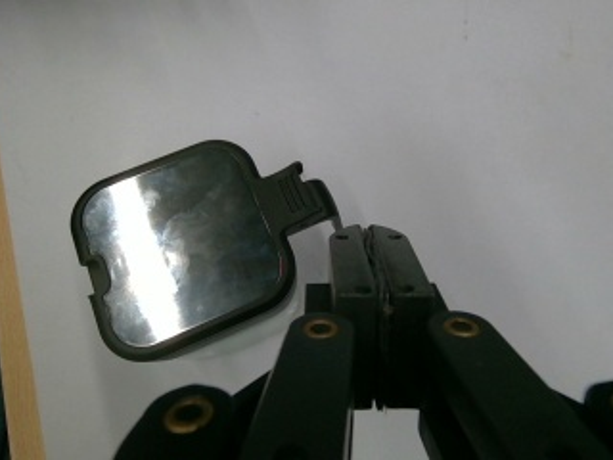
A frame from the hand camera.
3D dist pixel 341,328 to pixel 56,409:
0.22 m
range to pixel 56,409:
0.22 m
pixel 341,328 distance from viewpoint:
0.07 m
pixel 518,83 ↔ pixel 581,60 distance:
0.05 m
